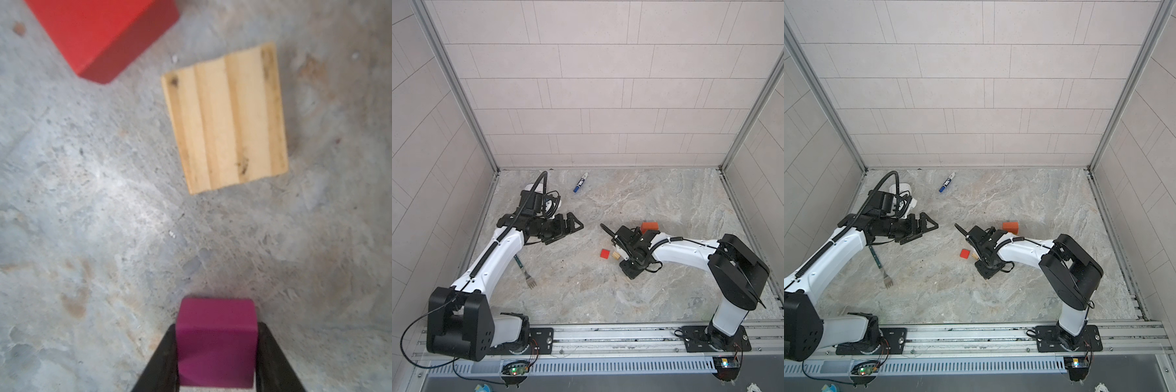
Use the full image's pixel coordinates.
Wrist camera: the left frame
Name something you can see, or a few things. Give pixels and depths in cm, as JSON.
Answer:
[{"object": "magenta cube", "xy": [216, 341], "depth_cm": 7.8}, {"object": "tan cube", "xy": [226, 118], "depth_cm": 6.0}, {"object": "red cube", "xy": [104, 34], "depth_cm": 5.7}]

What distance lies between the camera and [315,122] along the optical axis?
6.8 centimetres

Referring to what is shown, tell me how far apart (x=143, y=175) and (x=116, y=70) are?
1.18 inches

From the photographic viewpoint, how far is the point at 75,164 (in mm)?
83

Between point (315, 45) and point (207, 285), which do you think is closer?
point (315, 45)

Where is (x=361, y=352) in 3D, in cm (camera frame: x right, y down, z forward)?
(7.4, 6.5, 8.7)

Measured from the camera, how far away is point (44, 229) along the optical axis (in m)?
0.091

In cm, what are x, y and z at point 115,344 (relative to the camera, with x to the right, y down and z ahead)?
(-3.7, 6.5, 10.3)

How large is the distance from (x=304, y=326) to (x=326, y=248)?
0.035 m

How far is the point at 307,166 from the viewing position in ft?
0.235

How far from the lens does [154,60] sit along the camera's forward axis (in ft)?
0.230

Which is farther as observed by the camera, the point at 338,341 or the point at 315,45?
the point at 338,341

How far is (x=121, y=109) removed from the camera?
7.5 centimetres

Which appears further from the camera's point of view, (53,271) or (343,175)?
(53,271)

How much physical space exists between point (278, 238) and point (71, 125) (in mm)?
81

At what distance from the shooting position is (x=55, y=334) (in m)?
0.106

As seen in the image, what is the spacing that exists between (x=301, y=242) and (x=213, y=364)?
0.182 ft

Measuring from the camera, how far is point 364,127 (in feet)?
0.217
